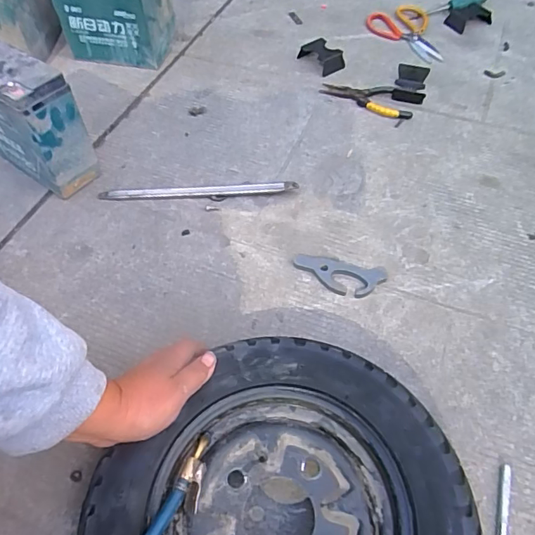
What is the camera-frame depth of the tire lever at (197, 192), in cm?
68.5
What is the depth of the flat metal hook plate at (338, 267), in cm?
59.9
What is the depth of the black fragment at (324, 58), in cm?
88.3
